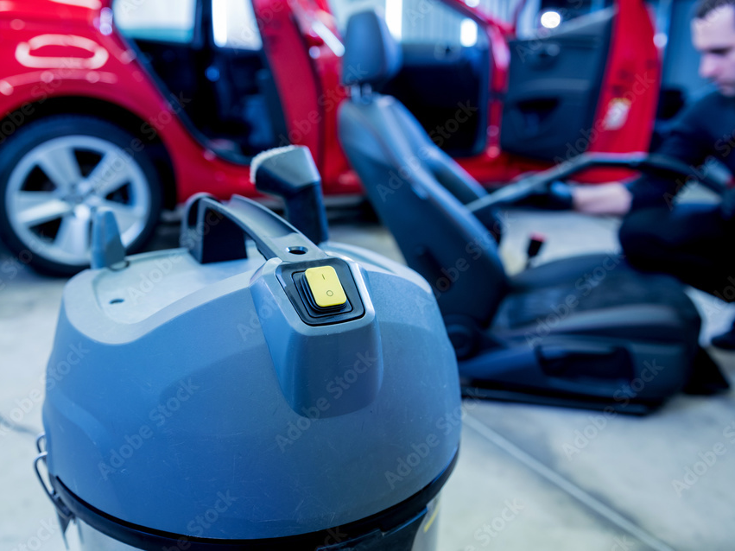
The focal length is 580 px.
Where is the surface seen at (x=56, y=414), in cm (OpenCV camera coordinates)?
(-29, 13, 53)

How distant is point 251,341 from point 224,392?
0.04 meters

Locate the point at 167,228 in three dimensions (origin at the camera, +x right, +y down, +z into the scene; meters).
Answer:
(-0.91, -0.21, 2.63)

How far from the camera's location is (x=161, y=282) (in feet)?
2.03

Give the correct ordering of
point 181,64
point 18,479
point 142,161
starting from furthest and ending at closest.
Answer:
point 181,64, point 142,161, point 18,479

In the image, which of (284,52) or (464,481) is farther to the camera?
(284,52)

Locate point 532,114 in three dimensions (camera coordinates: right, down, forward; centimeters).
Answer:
(79, -77, 279)

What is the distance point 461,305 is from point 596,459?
409 millimetres

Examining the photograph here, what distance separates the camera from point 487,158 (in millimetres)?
2817

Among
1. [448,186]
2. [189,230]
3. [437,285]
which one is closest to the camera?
[189,230]

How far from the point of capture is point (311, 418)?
0.46m

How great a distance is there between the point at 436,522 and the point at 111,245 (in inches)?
18.8

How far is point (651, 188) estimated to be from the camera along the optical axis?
57.2 inches

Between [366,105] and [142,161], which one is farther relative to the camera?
[142,161]

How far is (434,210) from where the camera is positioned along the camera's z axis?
1234 mm

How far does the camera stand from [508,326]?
1.34m

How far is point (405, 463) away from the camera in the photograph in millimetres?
516

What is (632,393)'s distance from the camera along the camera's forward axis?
126 centimetres

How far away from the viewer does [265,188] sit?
62cm

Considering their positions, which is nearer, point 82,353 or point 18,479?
point 82,353

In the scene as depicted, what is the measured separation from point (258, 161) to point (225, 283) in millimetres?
171

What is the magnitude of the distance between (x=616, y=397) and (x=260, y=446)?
40.7 inches

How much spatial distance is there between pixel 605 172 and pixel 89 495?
2843 millimetres
